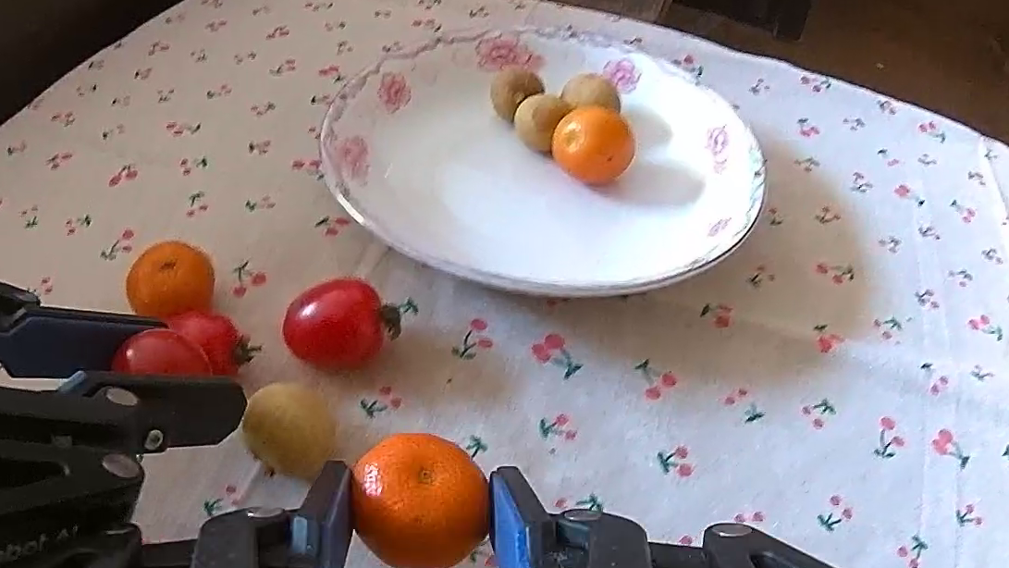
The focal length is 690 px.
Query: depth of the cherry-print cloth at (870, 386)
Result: About 0.221 meters.
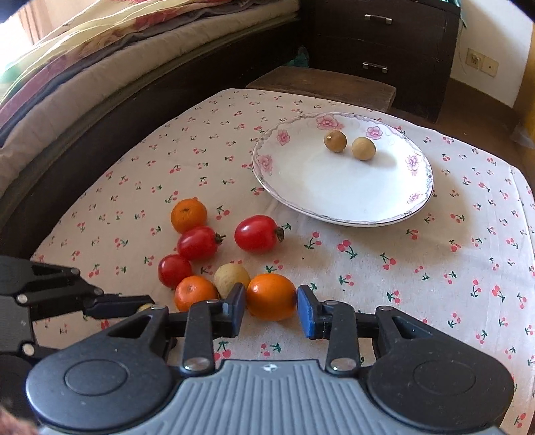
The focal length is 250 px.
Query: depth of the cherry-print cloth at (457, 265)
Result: About 0.179 meters.
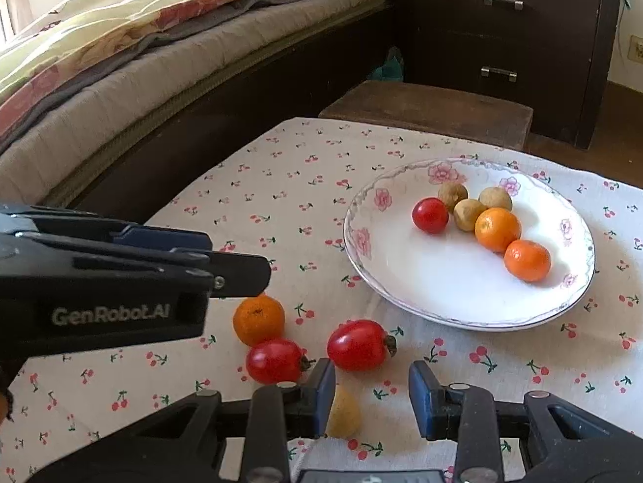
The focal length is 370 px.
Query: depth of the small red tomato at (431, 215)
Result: About 0.275 meters.
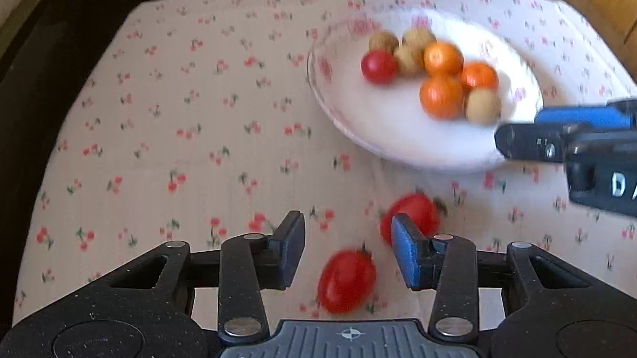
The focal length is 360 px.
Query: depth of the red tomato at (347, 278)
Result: About 0.174 meters.
